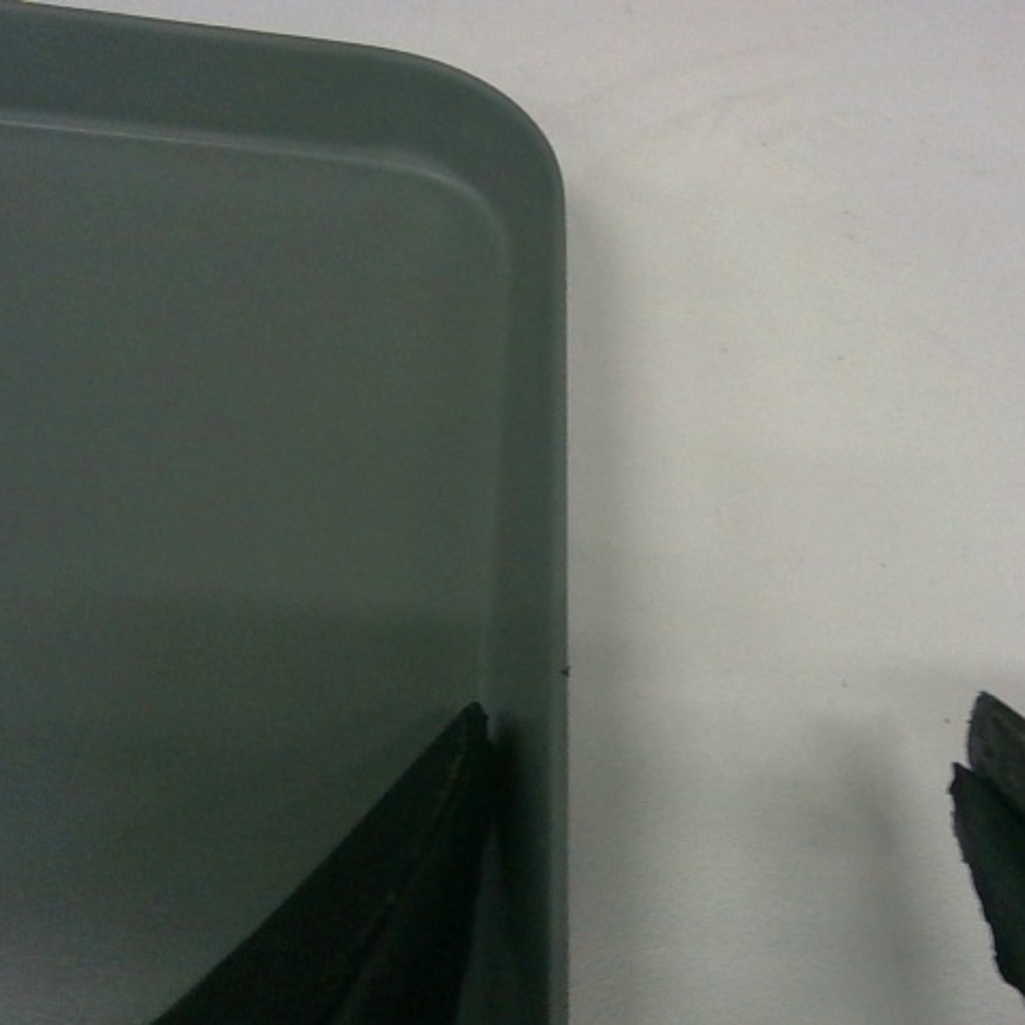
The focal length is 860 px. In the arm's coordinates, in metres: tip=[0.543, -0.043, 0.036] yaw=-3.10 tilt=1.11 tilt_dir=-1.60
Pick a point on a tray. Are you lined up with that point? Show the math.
Tray: at (248, 285)
Going straight down, the gripper lands at: (694, 750)
Error right in the picture: about -0.070 m
Error up in the picture: about 0.067 m
Picture right, in the arm's axes = (cos(yaw), sin(yaw)) = (cos(-3.10), sin(-3.10)) = (-0.999, -0.042)
Picture up, in the arm's axes = (-sin(yaw), cos(yaw)) = (0.042, -0.999)
Move = error right * picture right + error up * picture up = -0.070 * (-0.999, -0.042) + 0.067 * (0.042, -0.999) = (0.073, -0.064) m
Target = tip + move = (0.543, -0.043) + (0.073, -0.064) = (0.616, -0.107) m
Length of the move = sqrt(0.073^2 + (-0.064)^2) = 0.097 m
Lined up (within 0.02 m)? 0.097 >= 0.02, so no
